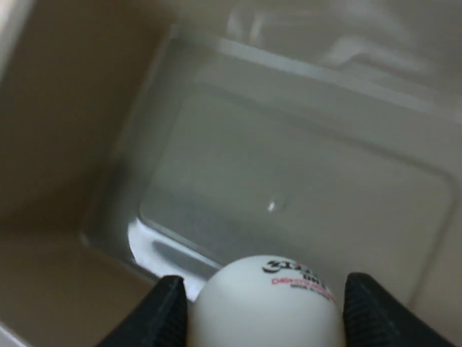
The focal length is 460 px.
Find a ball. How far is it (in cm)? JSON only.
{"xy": [265, 318], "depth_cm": 9.5}
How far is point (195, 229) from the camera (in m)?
0.28
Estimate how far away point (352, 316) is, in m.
0.11
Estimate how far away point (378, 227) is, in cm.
24.4
